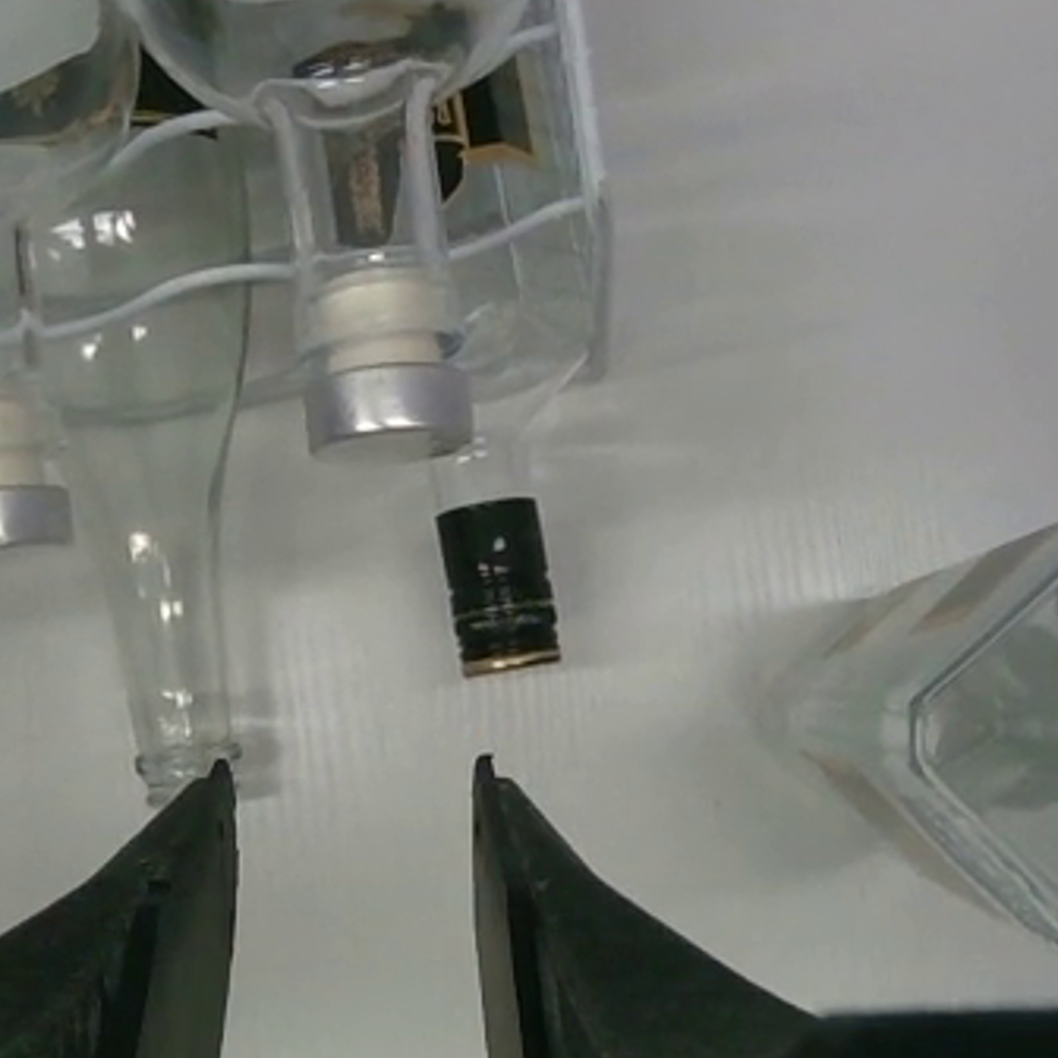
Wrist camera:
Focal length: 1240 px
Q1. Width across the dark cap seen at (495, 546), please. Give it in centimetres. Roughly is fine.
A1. 3 centimetres.

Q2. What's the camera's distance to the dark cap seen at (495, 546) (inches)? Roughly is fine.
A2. 13 inches.

